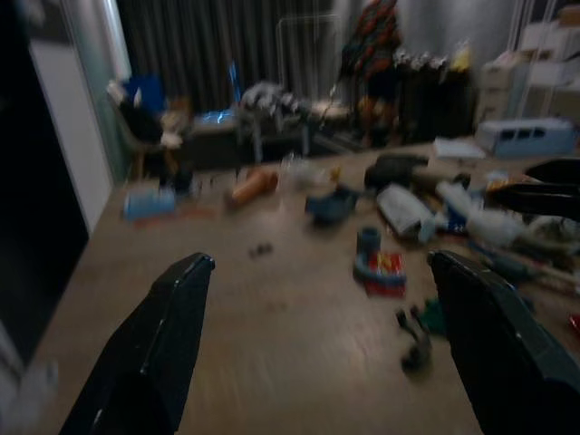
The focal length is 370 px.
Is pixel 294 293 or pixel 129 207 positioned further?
pixel 129 207

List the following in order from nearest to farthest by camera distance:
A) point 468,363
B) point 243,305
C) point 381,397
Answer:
point 468,363
point 381,397
point 243,305

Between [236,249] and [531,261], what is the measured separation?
33.9cm

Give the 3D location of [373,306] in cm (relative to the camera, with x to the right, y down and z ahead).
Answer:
(7.7, 9.5, 36.0)

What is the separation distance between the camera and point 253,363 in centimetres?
30.2

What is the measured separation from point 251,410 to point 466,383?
0.217m

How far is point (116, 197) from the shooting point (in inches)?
25.69

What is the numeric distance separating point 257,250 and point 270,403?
225 millimetres

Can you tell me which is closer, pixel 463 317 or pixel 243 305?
pixel 463 317

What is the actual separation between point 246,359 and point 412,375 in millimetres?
135

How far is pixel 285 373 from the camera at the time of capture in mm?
291

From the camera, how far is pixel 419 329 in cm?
32.3

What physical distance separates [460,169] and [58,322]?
71.7cm

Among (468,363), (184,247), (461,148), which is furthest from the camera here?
(461,148)

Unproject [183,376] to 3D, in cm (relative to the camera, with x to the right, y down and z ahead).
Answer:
(-2.5, 3.8, 8.1)

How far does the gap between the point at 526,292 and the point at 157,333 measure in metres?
0.402

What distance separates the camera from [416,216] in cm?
46.8

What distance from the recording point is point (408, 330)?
325mm

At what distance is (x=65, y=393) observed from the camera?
0.282 metres

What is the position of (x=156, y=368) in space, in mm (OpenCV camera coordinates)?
(-26, 30, 67)

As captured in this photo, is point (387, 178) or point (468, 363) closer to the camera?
point (468, 363)

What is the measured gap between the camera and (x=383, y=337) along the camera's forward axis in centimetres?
32.1

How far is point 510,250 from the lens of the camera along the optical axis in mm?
427
